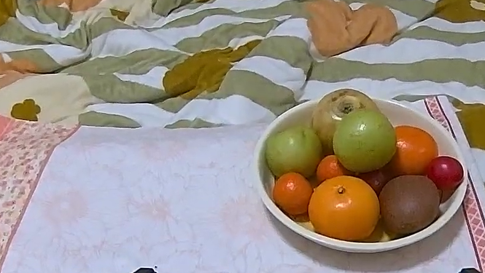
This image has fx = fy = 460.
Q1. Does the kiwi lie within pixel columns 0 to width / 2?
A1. No

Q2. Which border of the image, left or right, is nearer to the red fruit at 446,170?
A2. Right

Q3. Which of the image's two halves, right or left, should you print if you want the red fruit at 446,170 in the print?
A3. Right

